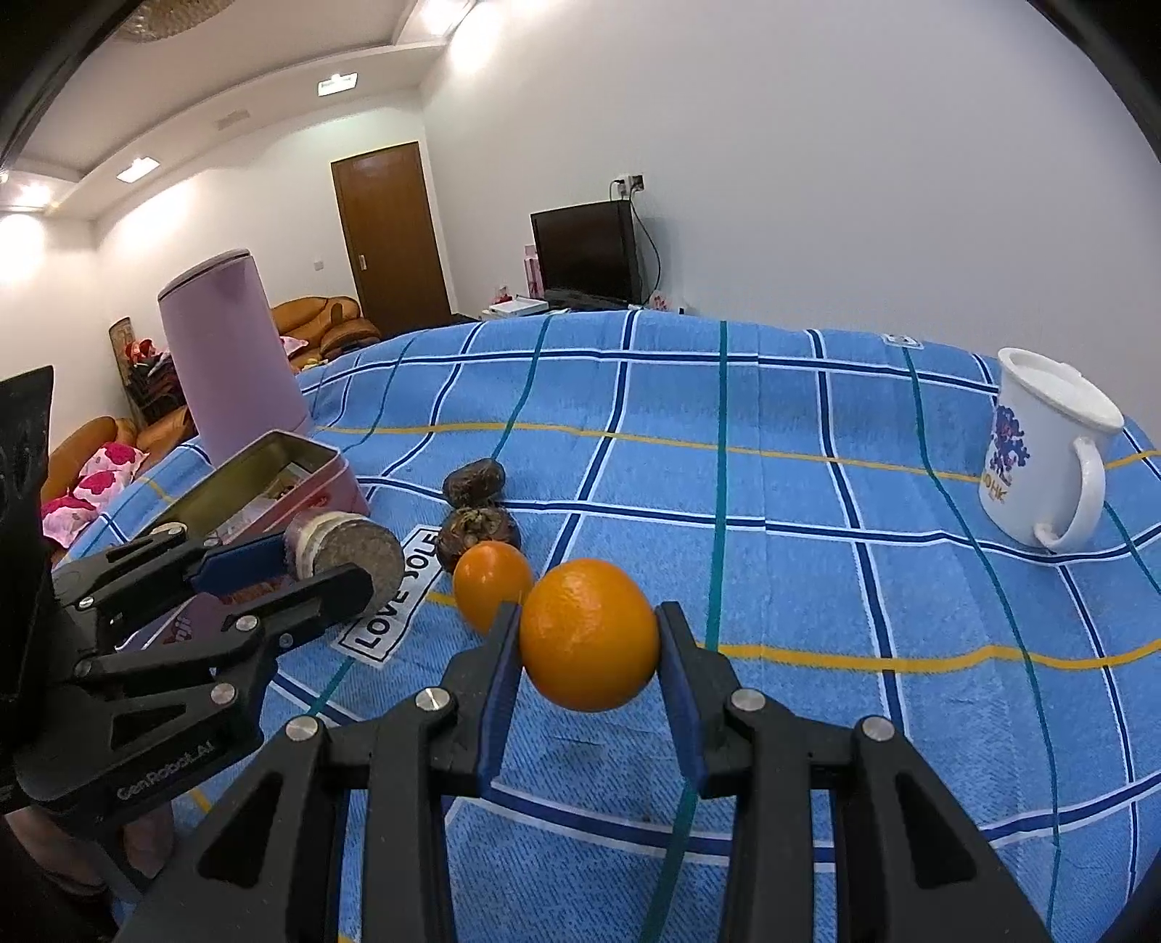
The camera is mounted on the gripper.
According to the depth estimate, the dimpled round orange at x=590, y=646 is 97 mm from the camera.
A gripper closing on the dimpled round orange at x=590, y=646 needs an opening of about 34 mm.
